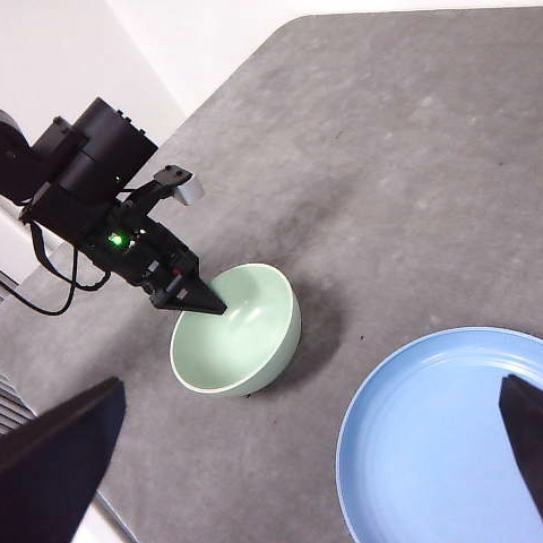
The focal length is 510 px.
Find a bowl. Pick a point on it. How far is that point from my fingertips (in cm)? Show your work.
Where the fingertips would meet: pixel (316, 392), depth ≈ 12.3 cm
Bowl: pixel (246, 339), depth ≈ 52.2 cm
Ahead = object depth - fingertip depth = 52.2 - 12.3 = 39.9 cm
Right of the fingertips ≈ -6.9 cm
Down from the fingertips ≈ 4.2 cm
Distance = sqrt(ahead^2 + right^2 + down^2) = sqrt(39.9^2 + (-6.9)^2 + 4.2^2) = 40.7 cm
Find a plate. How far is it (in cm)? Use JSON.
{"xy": [450, 453], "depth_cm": 38.1}
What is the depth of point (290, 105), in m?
0.797
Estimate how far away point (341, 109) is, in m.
0.734
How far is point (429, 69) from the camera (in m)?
0.706
